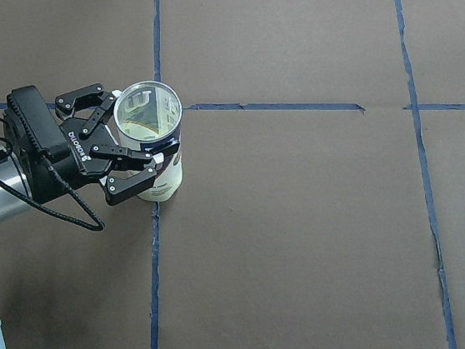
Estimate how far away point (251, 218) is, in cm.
83.5
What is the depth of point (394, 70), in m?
0.929
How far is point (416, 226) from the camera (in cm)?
82.9
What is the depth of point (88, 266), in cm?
81.2
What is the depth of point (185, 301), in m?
0.794
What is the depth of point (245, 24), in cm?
95.1
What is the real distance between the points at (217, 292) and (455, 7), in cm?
62.7
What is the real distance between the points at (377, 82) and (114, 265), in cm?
49.8
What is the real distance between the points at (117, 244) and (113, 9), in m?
0.398
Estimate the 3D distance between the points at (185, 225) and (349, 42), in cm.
40.8
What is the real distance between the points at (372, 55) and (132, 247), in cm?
49.3
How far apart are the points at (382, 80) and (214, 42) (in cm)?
27.1
